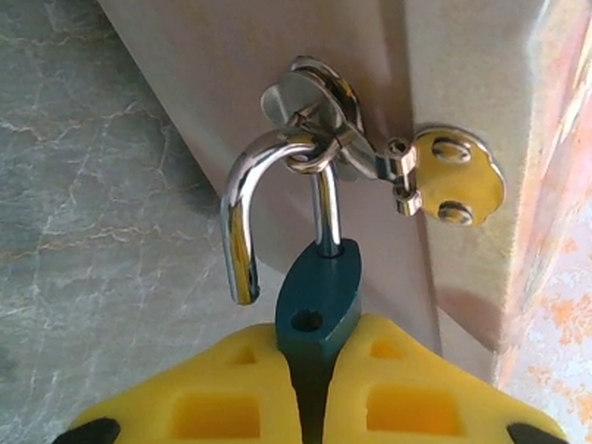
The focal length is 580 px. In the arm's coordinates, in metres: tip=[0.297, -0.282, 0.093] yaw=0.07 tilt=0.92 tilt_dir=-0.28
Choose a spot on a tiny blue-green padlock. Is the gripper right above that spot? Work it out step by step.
Tiny blue-green padlock: pixel (320, 296)
Going straight down, the gripper lands at: (39, 154)
Gap right in the image ≈ 0.001 m
Gap up in the image ≈ 0.017 m, ignoring height (the point only appears below the landing spot because of the viewpoint)
Image right, in the arm's axes = (cos(yaw), sin(yaw)) = (cos(0.07), sin(0.07)) = (0.998, 0.070)
Image up, in the arm's axes = (-sin(yaw), cos(yaw)) = (-0.070, 0.998)
Move = gap right × image right + gap up × image up = 0.001 × (0.998, 0.070) + 0.017 × (-0.070, 0.998) = (0.000, 0.017) m
Target = tip + move = (0.297, -0.282) + (0.000, 0.017) = (0.297, -0.265) m
Distance to move = √(0.000² + 0.017²) = 0.017 m
Lined up (within 0.02 m)? 0.017 < 0.02, so yes
